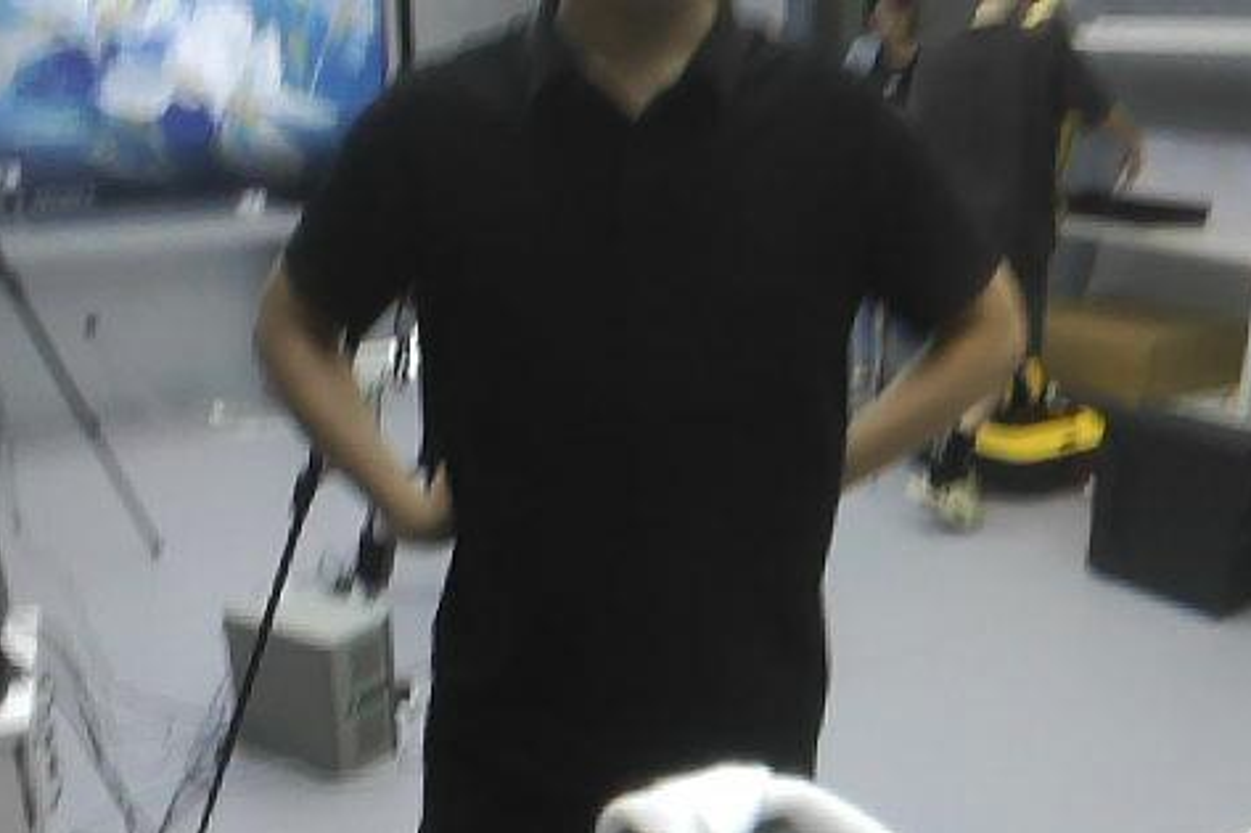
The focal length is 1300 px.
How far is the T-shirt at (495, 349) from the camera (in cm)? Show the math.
Real size ~ 53.3 cm
Endpoints: (293, 276), (839, 475)
Size in the image = sqrt((839 - 293)**2 + (475 - 276)**2) = 581 px
Depth = focal length * real size / size in the image = 1300 * 53.3 / 581 = 119.3 cm
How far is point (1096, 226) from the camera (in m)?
4.553
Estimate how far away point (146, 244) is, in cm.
459.5
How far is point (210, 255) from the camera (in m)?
4.832
